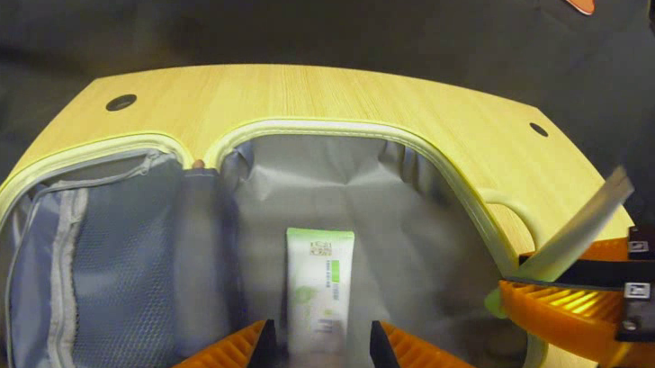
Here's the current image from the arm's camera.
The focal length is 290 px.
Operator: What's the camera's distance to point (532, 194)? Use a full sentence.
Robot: The estimated depth of point (532, 194) from the camera is 37.1 centimeters.
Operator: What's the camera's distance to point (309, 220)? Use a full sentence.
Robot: The estimated depth of point (309, 220) from the camera is 27.2 centimeters.
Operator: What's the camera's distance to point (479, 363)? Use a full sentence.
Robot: The estimated depth of point (479, 363) from the camera is 16.5 centimeters.
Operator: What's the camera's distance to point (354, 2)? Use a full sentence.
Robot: The estimated depth of point (354, 2) from the camera is 40.6 centimeters.
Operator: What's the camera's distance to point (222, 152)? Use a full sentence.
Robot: The estimated depth of point (222, 152) from the camera is 24.6 centimeters.
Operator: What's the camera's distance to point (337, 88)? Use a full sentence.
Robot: The estimated depth of point (337, 88) from the camera is 48.7 centimeters.
